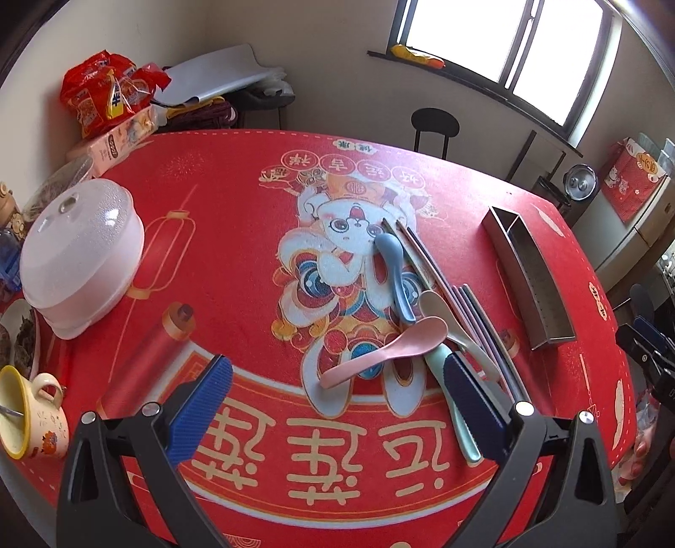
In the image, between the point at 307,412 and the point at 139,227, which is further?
the point at 139,227

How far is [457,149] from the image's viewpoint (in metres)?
1.211

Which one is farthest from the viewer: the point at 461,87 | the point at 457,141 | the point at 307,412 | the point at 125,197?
the point at 457,141

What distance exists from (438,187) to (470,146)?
1051 mm

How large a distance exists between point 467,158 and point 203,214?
4.793ft

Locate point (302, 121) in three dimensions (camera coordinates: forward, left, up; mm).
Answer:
(1118, 166, 794)

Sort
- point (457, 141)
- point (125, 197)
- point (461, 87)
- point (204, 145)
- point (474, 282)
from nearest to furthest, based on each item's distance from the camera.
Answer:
point (125, 197), point (474, 282), point (204, 145), point (461, 87), point (457, 141)

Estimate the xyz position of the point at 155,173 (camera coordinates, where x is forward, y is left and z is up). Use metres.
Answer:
(0.390, 0.356, 0.212)

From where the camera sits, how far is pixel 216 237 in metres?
0.320

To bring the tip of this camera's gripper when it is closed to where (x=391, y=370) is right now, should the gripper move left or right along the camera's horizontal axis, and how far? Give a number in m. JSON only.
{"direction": "right", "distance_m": 0.058}

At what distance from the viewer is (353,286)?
0.308 m

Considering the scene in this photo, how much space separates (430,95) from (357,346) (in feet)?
4.222

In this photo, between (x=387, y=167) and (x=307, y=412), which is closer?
(x=307, y=412)

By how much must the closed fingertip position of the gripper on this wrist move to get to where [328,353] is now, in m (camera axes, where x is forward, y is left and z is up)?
(0.125, 0.007, -0.039)

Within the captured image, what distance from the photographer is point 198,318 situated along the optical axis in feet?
0.826

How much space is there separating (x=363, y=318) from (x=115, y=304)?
0.307 meters

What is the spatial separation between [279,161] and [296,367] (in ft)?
1.247

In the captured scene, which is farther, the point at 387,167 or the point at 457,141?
the point at 457,141

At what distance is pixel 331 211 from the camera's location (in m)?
0.382

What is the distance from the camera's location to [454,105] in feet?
3.267

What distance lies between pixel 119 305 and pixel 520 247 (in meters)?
0.667

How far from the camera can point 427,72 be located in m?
0.873

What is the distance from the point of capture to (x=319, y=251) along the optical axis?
1.091 feet

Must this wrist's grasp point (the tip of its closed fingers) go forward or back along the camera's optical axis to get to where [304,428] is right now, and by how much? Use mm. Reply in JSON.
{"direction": "forward", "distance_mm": 78}

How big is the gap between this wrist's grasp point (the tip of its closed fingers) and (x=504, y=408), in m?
0.086

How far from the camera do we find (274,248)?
1.062ft

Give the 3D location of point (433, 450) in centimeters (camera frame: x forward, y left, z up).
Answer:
(20.6, -9.8, -17.1)
